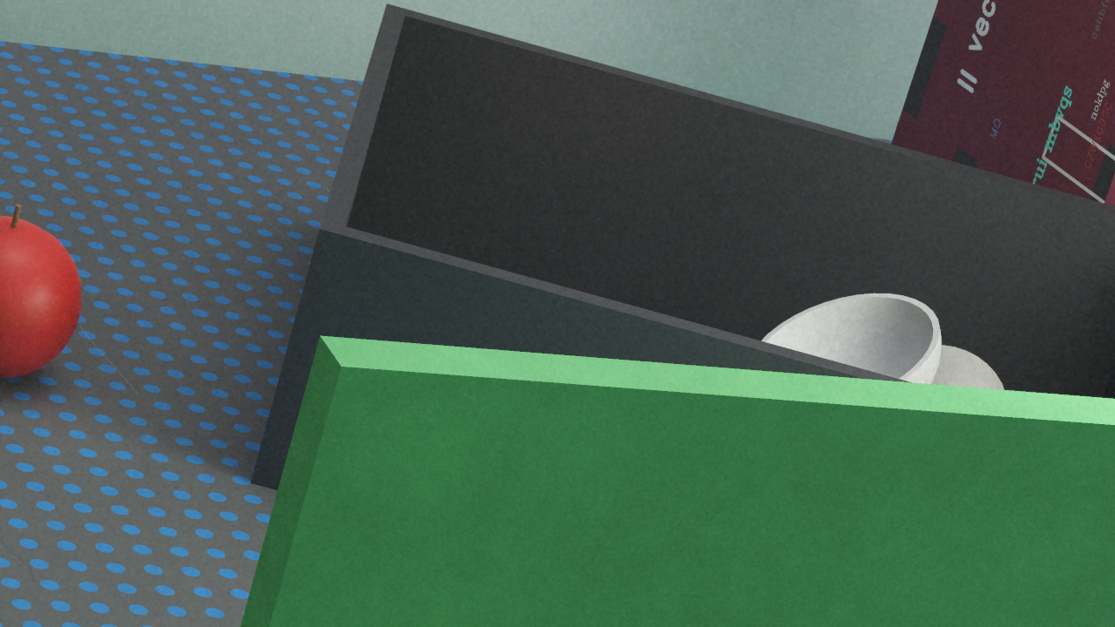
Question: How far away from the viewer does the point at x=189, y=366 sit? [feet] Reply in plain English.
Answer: From the lens, the point at x=189, y=366 is about 5.8 ft away.

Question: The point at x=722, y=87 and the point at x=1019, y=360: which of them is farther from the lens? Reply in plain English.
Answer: Between the point at x=722, y=87 and the point at x=1019, y=360, the object deeper in the scene is the point at x=722, y=87.

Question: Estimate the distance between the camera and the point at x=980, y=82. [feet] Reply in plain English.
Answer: The camera's distance to the point at x=980, y=82 comes out to 6.7 ft.

